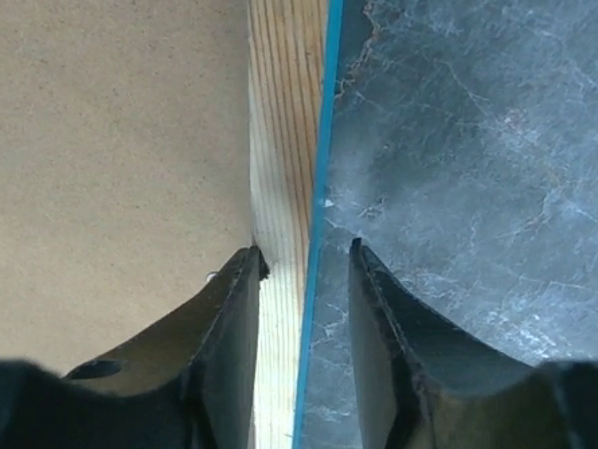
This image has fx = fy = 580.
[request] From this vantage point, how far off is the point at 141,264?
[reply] 189 mm
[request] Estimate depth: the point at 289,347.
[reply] 198 mm
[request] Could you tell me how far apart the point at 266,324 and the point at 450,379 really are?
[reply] 125 mm
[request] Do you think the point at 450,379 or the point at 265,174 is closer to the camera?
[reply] The point at 450,379
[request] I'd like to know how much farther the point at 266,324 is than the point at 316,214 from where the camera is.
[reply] 30 mm
